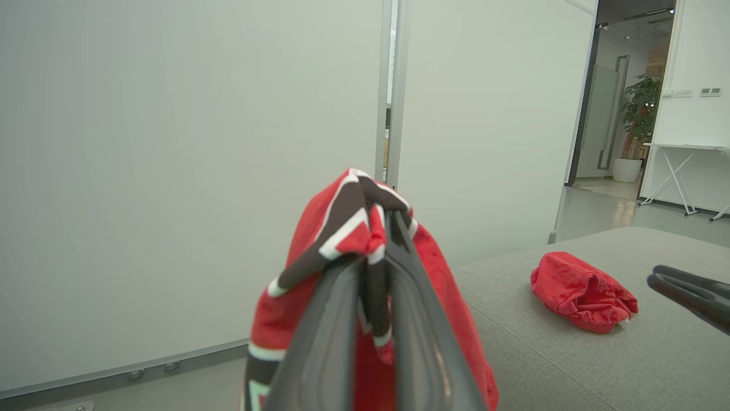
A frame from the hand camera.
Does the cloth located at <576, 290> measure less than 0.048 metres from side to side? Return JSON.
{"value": false}
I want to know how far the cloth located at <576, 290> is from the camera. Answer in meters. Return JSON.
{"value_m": 0.454}
